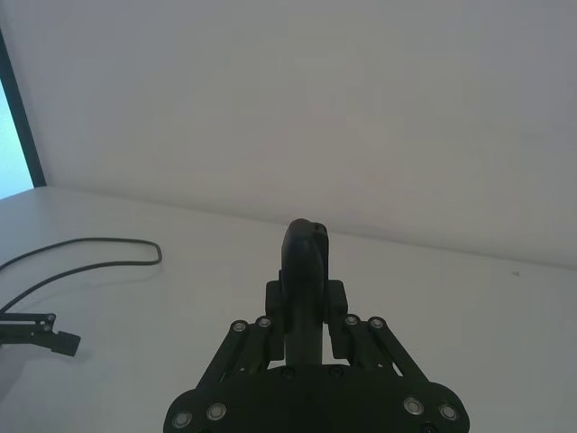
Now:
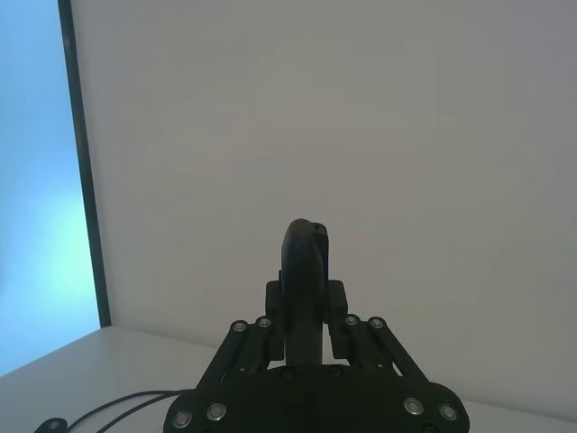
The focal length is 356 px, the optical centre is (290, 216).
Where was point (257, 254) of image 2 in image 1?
[207, 98]
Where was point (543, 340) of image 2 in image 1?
[495, 187]
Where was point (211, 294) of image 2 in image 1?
[158, 146]
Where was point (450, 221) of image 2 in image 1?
[423, 55]
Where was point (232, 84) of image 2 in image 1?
out of view
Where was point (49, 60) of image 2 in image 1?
out of view
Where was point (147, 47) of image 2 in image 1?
out of view
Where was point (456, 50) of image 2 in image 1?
out of view
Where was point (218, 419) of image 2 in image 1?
on the gripper
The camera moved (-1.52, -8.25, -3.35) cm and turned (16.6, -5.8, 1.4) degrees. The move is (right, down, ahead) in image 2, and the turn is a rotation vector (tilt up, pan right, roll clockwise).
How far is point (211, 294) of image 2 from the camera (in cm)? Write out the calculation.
Match in image 1: (158, 146)
Lens distortion: small
With the camera's turn undone = (158, 146) rotated by (-16.6, 5.8, -1.4) degrees = (199, 253)
Disparity in y = 253 - 294 = -41 px
Pixels from centre = 253 - 216 = 37 px
Depth = (focal length * move down - pixels from centre * move ahead) / disparity = (356 * (-8.25) - 37 * (-3.35)) / (-41) = (-2937 - (-123.95)) / (-41) = -2813.05 / (-41) = 68.6 cm
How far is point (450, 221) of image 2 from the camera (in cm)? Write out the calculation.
Match in image 1: (423, 55)
Lens distortion: small
With the camera's turn undone = (423, 55) rotated by (-16.6, 5.8, -1.4) degrees = (450, 160)
Disparity in y = 160 - 221 = -61 px
Pixels from centre = 160 - 216 = -56 px
Depth = (focal length * move down - pixels from centre * move ahead) / disparity = (356 * (-8.25) - (-56) * (-3.35)) / (-61) = (-2937 - 187.6) / (-61) = -3124.6 / (-61) = 51.2 cm
